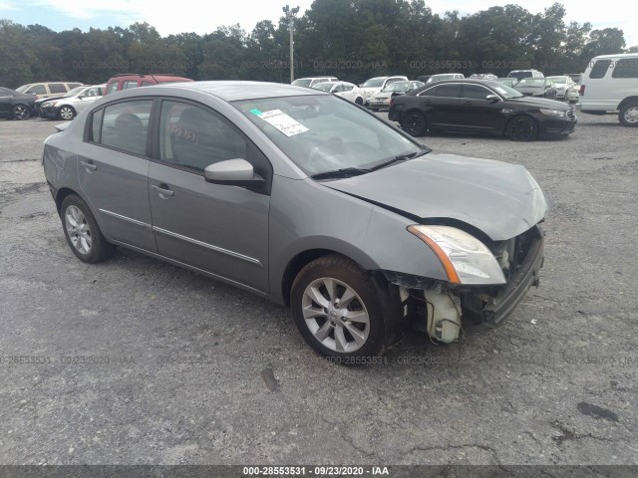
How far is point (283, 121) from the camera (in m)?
3.359
